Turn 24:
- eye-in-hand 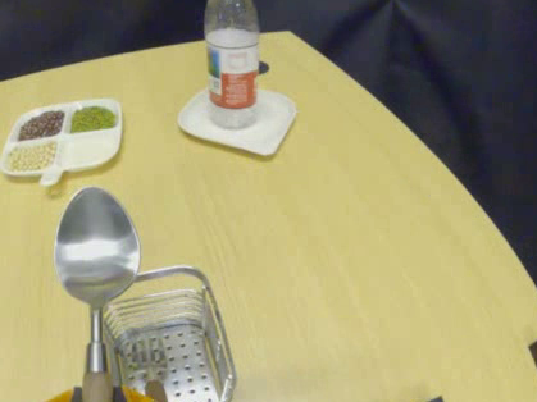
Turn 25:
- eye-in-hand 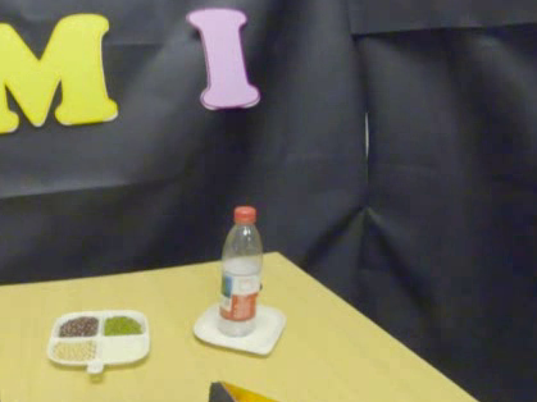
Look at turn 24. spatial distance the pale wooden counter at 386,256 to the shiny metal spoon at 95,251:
0.309 meters
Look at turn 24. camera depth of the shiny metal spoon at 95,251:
0.165 meters
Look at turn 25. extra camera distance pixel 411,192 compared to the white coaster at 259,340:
0.454 meters
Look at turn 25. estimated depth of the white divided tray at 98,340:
0.567 meters
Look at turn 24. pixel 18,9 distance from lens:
0.654 meters
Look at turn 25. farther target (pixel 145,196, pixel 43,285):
pixel 145,196
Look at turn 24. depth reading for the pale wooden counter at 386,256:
0.401 meters
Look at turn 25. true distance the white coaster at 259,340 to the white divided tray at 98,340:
0.251 meters
